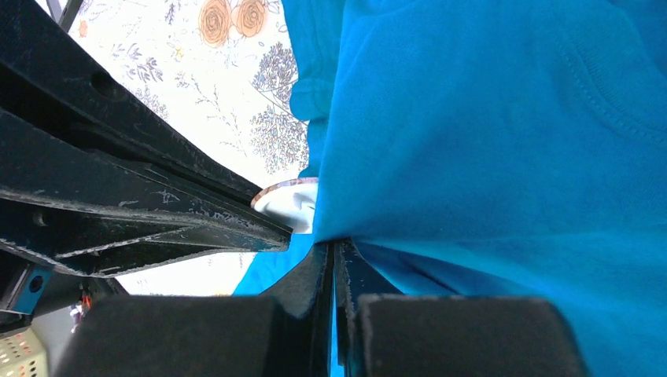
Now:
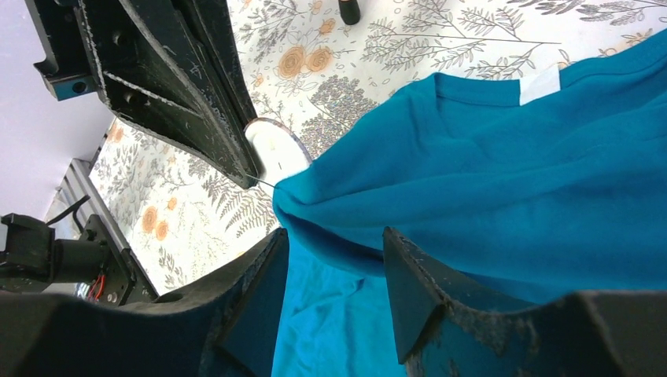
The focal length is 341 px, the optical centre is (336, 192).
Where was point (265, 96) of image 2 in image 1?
[193, 77]
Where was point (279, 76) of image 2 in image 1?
[203, 45]
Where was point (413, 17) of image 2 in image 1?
out of view
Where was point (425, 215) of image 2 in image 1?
hidden
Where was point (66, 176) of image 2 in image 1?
hidden
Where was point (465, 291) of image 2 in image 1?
on the gripper
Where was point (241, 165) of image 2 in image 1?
moved
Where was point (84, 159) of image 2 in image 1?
hidden
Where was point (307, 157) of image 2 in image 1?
moved
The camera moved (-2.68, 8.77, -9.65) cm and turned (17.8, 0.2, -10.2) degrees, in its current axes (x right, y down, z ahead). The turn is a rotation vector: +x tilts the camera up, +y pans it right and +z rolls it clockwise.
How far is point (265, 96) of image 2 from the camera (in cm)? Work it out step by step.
Match in image 1: (193, 77)
Lens distortion: small
Corrected for the turn = (193, 77) rotated by (-17.8, -0.2, 10.2) degrees = (213, 165)
Shift in y = 165 - 96 = 69 px
Pixels from centre = 165 - 192 = -27 px
Depth = (focal length * move down - pixels from centre * move ahead) / shift = (341 * 8.77 - (-27) * (-9.65)) / 69 = (2990.57 - 260.55) / 69 = 2730.02 / 69 = 39.6 cm
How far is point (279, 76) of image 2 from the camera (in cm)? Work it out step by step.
Match in image 1: (203, 45)
Lens distortion: small
Corrected for the turn = (203, 45) rotated by (-17.8, -0.2, 10.2) degrees = (230, 140)
Shift in y = 140 - 76 = 64 px
Pixels from centre = 140 - 192 = -52 px
Depth = (focal length * move down - pixels from centre * move ahead) / shift = (341 * 8.77 - (-52) * (-9.65)) / 64 = (2990.57 - 501.8) / 64 = 2488.77 / 64 = 38.9 cm
